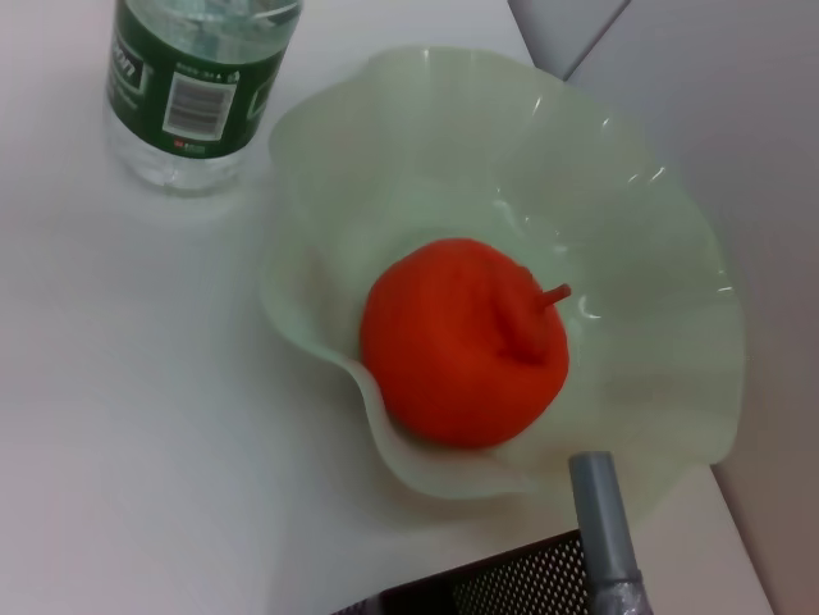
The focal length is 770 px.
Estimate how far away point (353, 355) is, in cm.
31.9
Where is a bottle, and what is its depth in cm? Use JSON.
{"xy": [195, 63], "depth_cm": 25.6}
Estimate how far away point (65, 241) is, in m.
0.294
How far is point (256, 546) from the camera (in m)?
0.273
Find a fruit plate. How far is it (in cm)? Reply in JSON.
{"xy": [442, 141], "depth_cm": 36.0}
